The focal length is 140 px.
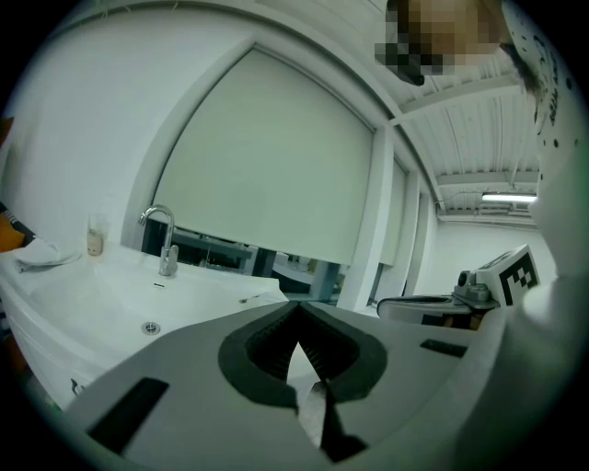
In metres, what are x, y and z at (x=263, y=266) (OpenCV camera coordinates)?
(-0.207, 0.220, 0.904)

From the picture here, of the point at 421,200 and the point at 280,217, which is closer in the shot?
the point at 280,217

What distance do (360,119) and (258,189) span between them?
4.702 ft

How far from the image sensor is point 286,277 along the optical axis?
1.52 meters

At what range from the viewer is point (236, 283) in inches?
22.40

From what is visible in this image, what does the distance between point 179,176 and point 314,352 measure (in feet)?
2.92

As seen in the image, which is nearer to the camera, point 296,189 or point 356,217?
point 296,189

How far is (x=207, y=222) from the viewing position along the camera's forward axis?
2.230 ft

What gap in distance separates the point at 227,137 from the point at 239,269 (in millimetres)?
1092

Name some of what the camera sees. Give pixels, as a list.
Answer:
- basin [119,295]

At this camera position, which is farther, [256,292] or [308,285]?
[308,285]

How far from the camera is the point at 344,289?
1238 mm

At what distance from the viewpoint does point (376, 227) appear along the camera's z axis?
115.8cm

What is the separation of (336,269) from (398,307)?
1510 millimetres

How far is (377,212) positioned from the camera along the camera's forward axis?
1162mm

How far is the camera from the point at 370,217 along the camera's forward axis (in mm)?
1213

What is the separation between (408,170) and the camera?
68.81 inches

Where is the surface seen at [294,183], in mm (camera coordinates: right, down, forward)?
(-3, -336, 897)
